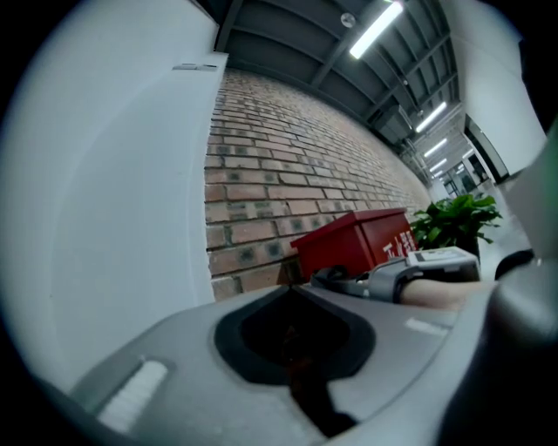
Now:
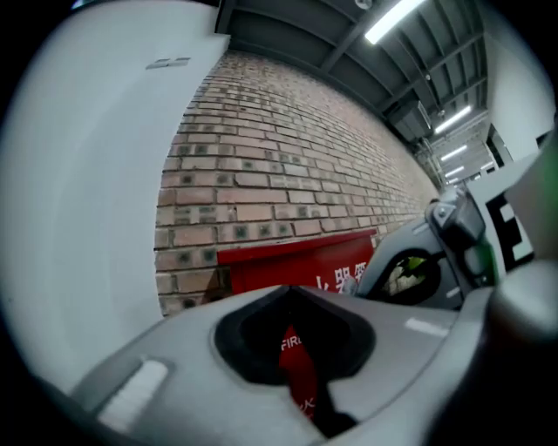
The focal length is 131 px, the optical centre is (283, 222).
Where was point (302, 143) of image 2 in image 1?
[320, 149]
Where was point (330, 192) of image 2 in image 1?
[351, 190]
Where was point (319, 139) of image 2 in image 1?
[330, 147]
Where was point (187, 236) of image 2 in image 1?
[246, 231]
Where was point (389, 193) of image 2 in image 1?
[390, 190]
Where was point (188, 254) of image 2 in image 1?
[251, 251]
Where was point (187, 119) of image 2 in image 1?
[216, 124]
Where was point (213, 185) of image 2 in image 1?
[262, 182]
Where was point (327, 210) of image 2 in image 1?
[354, 204]
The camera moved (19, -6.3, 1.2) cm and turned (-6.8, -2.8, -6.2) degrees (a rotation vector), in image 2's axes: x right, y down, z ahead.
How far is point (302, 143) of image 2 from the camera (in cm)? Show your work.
Same point in image 1: (320, 149)
Lens distortion: too large to triangulate
Estimated depth ≈ 59.4 cm
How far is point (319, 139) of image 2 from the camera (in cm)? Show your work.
Same point in image 1: (330, 147)
Lens distortion: too large to triangulate
Estimated depth ≈ 66.4 cm
